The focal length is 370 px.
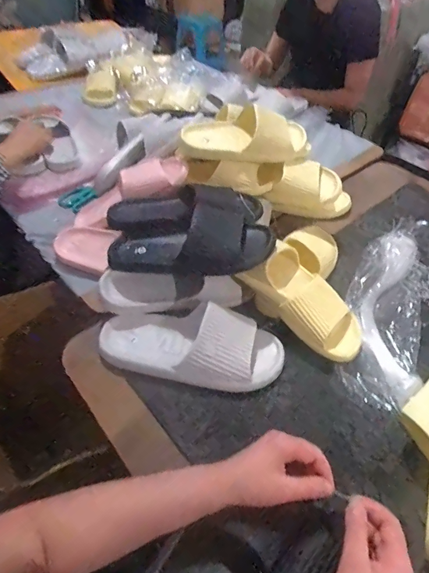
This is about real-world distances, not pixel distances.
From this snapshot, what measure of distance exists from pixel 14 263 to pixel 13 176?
0.250m

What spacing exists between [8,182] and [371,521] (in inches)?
33.18

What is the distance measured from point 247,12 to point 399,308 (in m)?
1.917

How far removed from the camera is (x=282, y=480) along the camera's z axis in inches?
15.89

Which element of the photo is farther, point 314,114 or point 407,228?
point 314,114

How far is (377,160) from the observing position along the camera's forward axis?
1.009 m

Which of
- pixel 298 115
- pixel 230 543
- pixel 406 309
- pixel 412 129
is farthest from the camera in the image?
pixel 412 129

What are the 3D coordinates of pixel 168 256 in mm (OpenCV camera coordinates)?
(-75, -49, 606)

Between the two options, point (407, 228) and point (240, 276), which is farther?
point (407, 228)

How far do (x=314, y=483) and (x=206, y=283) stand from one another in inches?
12.00

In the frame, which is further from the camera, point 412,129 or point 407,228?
point 412,129

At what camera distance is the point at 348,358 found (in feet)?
1.895

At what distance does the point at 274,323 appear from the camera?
648mm

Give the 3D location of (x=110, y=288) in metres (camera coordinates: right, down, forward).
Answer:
(-0.161, 0.003, 0.584)

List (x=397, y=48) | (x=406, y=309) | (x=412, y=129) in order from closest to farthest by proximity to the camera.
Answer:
1. (x=406, y=309)
2. (x=397, y=48)
3. (x=412, y=129)

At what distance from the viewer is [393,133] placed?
2260 mm

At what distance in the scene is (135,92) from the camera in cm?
108.3

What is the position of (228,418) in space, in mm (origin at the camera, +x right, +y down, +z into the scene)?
(20, 187, 535)

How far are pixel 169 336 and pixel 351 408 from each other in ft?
0.984

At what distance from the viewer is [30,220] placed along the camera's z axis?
2.739 feet

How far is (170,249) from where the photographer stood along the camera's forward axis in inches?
23.90

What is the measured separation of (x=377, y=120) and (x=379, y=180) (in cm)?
157.0

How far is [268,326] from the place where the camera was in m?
0.644
